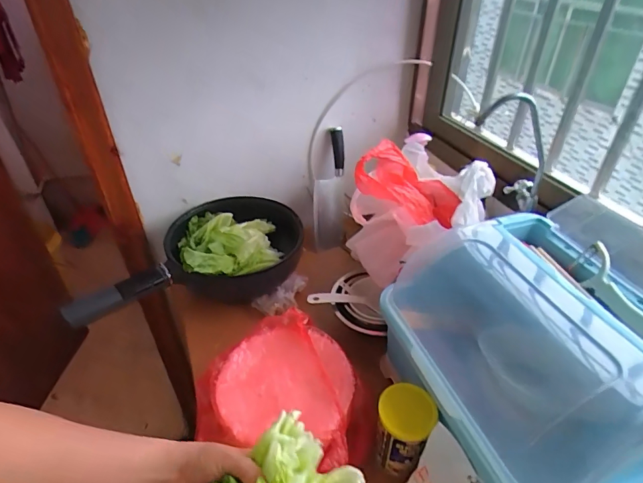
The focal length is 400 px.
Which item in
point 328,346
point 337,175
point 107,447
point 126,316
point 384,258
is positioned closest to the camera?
point 107,447

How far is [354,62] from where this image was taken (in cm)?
60.8

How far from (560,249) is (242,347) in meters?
0.493

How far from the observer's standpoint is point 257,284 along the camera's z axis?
774 mm

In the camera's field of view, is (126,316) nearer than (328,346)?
No

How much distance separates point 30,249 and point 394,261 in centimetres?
115.9

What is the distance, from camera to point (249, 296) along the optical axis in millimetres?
797

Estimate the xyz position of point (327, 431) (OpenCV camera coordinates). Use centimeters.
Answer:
(0.9, 25.6, 54.4)

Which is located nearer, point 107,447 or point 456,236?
point 107,447

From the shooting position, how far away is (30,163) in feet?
6.567

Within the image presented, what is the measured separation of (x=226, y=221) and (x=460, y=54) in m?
0.619

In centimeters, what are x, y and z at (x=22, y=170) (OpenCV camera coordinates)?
(-147.4, -34.8, 199.1)

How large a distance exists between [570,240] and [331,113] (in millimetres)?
608

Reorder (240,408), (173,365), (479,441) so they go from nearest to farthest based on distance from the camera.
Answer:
(479,441), (240,408), (173,365)

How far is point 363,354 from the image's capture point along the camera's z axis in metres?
0.725

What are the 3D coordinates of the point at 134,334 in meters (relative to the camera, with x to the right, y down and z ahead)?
(-0.789, 0.391, 1.702)

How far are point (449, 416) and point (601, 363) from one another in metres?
0.168

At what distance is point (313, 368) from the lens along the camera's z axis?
629 mm

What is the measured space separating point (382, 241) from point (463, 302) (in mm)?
183

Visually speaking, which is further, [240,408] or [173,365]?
[173,365]

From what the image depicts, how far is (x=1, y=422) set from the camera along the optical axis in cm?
35.9

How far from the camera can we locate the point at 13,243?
48.00 inches

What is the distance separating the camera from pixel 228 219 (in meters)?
0.868
